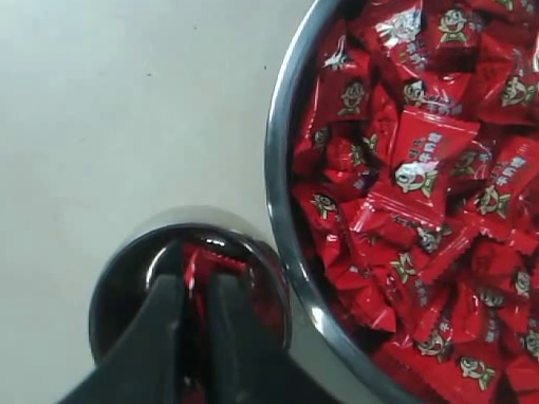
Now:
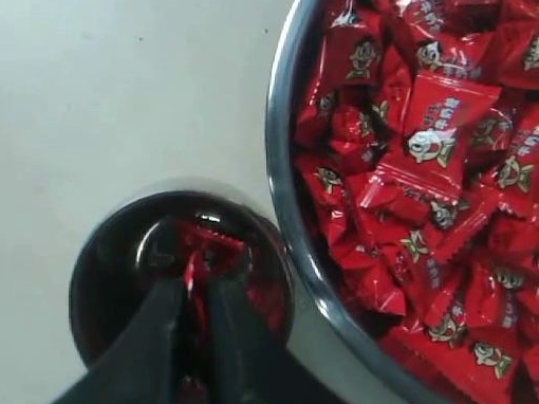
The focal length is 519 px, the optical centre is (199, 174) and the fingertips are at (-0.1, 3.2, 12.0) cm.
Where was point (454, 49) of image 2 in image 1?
[437, 87]
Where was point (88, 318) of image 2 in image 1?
[106, 338]
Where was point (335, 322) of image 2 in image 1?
[330, 338]
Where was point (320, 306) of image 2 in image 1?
[316, 322]
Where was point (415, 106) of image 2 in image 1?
[402, 140]
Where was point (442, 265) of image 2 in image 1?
[429, 286]
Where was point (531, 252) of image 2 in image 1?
[509, 274]
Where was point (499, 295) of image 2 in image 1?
[482, 312]
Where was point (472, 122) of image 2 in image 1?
[454, 155]
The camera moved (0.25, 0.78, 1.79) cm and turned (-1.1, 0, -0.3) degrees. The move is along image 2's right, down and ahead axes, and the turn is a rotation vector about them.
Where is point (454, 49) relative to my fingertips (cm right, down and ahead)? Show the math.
Same point in image 1: (437, 87)
Lens distortion: small
Without the rotation = (437, 87) rotated by (1.1, 0, 0.3) degrees = (438, 78)
Shift in y = 78 - 49 = 29 px
Pixels from centre = 78 - 174 = -96 px
Depth = (focal length · move down - pixels from centre · move ahead) / shift = (519 · 0.78 - (-96) · 1.79) / 29 = (404.82 - (-171.84)) / 29 = 576.66 / 29 = 19.9 cm
Right of the camera = (x - centre x) · depth / focal length = (454 - 199) · 19.9 / 519 = 9.8 cm
Down from the camera = (y - centre y) · depth / focal length = (49 - 174) · 19.9 / 519 = -4.8 cm
From the fingertips = (right, down, depth) - fingertips = (9.8, -4.8, 19.9) - (-0.1, 3.2, 12.0) = (9.9, -8.0, 7.9) cm
Between the fingers? no
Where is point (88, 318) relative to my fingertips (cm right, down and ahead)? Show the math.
Same point in image 1: (106, 338)
Lens distortion: small
Without the rotation = (106, 338) rotated by (1.1, 0, 0.3) degrees = (106, 327)
Shift in x = 106 - 88 = 18 px
Pixels from centre = 106 - 199 = -93 px
Depth = (focal length · move right - pixels from centre · move ahead) / shift = (519 · 0.25 - (-93) · 1.79) / 18 = (129.75 - (-166.47)) / 18 = 296.22 / 18 = 16.5 cm
Right of the camera = (x - centre x) · depth / focal length = (88 - 199) · 16.5 / 519 = -3.5 cm
Down from the camera = (y - centre y) · depth / focal length = (318 - 174) · 16.5 / 519 = 4.6 cm
From the fingertips = (right, down, depth) - fingertips = (-3.5, 4.6, 16.5) - (-0.1, 3.2, 12.0) = (-3.4, 1.4, 4.5) cm
Between the fingers? no
